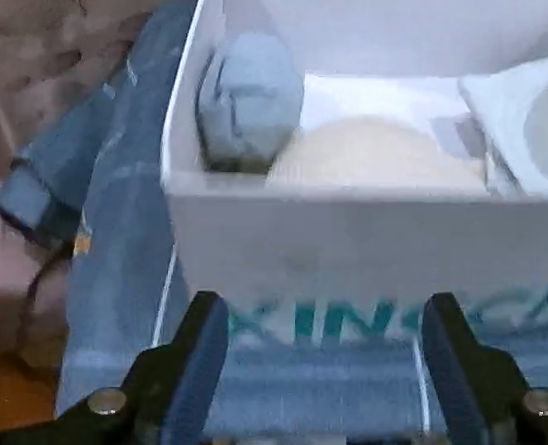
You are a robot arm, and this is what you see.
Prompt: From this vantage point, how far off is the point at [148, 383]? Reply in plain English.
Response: The distance between the lens and the point at [148, 383] is 8.9 centimetres.

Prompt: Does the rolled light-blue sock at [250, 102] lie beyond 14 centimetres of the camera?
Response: Yes

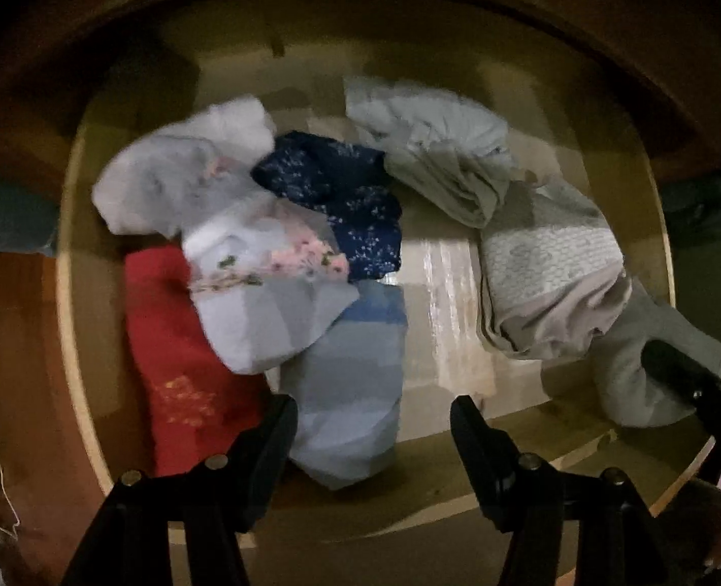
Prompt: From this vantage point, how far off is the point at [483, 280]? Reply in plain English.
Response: The distance between the lens and the point at [483, 280] is 19.6 centimetres.

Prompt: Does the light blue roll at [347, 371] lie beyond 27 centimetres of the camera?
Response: No

